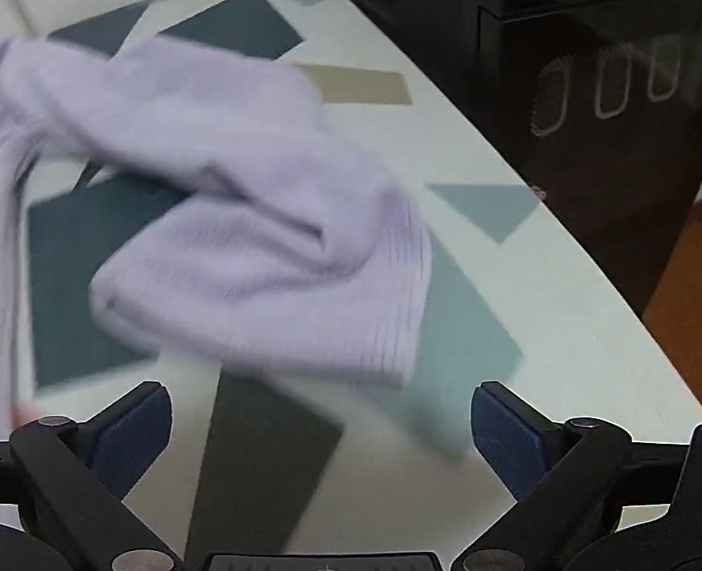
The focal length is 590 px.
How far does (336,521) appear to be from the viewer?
192 millimetres

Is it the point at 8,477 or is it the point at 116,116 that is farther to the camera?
the point at 116,116

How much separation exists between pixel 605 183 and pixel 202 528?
44.8cm

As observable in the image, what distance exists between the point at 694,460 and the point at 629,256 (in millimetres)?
607

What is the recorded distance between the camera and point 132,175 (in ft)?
1.079

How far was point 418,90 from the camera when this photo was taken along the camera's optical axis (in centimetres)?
36.7

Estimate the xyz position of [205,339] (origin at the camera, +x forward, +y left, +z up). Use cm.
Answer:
(24.3, 5.9, -2.3)

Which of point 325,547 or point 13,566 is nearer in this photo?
point 13,566

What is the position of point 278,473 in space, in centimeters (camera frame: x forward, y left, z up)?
(20.6, 2.5, -6.7)

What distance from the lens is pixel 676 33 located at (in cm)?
39.1

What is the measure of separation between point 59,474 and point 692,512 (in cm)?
8.3

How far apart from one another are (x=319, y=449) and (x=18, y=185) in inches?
10.33

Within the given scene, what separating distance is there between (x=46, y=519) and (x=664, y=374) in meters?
0.222

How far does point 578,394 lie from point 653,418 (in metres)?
0.032

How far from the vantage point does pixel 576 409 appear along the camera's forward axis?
0.212 meters

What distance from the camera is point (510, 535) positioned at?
65 mm

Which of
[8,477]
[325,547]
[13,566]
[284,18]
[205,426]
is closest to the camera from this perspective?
[13,566]

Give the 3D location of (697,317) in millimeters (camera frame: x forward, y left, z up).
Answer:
(1185, -775, -81)

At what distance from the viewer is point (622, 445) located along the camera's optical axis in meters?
0.085

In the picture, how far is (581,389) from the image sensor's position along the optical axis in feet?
0.712

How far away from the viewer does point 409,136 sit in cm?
33.3

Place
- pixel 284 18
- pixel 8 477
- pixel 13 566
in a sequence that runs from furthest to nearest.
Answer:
1. pixel 284 18
2. pixel 8 477
3. pixel 13 566
